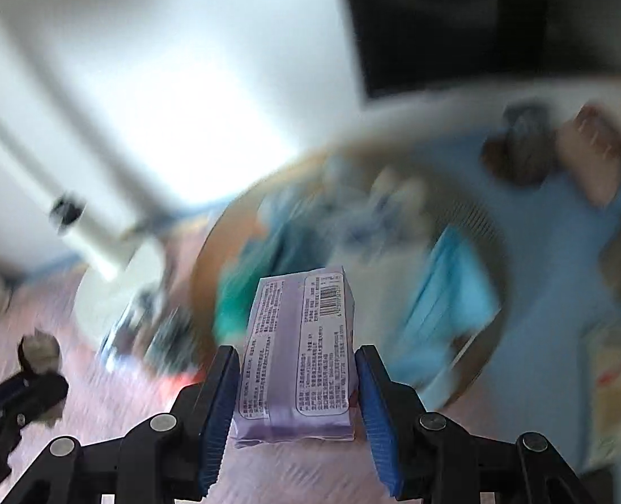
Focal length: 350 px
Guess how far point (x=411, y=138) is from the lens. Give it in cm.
Roughly 42 centimetres.
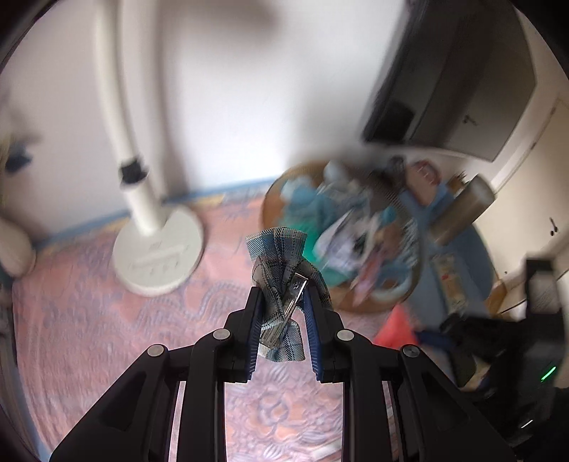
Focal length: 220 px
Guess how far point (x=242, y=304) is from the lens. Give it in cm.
Roughly 29 centimetres.
